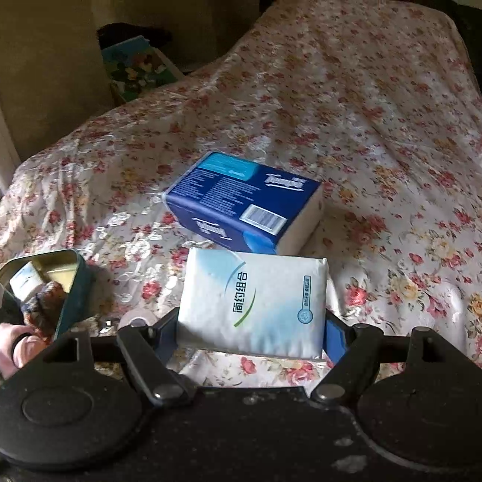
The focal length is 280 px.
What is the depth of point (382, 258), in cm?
26.7
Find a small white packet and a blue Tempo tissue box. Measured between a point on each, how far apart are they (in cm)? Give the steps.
Small white packet: pixel (248, 303), depth: about 11.6 cm
Blue Tempo tissue box: pixel (247, 206), depth: about 26.4 cm
Gap across the image: about 6.2 cm
Depth gap = 26.4 - 11.6 = 14.8 cm
Straight-line distance = sqrt(gap across the image^2 + depth gap^2) = sqrt(6.2^2 + 14.8^2) = 16.0 cm
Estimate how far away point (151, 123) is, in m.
0.467
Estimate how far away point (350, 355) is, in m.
0.072
